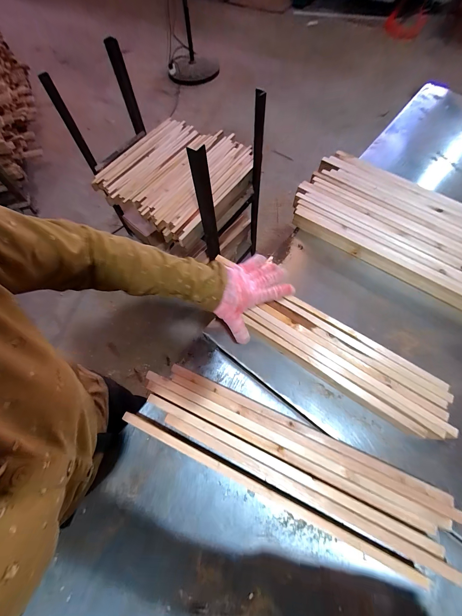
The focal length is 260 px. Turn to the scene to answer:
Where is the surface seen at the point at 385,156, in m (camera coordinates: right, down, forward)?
(0.486, -0.475, 0.820)

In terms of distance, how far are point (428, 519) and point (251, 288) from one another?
1.431 ft

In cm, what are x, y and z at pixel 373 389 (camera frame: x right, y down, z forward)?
(25.3, 14.4, 46.5)

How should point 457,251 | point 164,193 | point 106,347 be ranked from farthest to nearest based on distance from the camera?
point 106,347 > point 164,193 > point 457,251

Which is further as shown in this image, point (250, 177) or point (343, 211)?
point (250, 177)

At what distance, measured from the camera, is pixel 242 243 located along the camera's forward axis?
1.380 m

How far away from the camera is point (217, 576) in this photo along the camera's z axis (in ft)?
1.319

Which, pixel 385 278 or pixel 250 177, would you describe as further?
pixel 250 177

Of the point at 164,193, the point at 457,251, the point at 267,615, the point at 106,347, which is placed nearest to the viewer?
the point at 267,615

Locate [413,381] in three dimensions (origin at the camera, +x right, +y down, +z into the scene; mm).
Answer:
(326, 131, 467)

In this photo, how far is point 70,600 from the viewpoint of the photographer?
1.297 ft

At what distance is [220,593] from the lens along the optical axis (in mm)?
394

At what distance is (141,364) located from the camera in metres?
1.274

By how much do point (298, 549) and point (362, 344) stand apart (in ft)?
1.151

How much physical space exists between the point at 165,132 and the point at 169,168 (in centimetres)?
27.7

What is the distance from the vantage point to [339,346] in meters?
0.498

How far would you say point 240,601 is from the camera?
38.9cm

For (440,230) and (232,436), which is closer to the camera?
(232,436)

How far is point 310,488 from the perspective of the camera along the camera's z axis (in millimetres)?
407

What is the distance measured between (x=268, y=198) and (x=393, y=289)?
130.2 centimetres

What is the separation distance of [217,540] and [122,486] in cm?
18.1

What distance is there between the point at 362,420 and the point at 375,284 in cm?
30.1

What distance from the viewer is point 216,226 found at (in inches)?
40.44
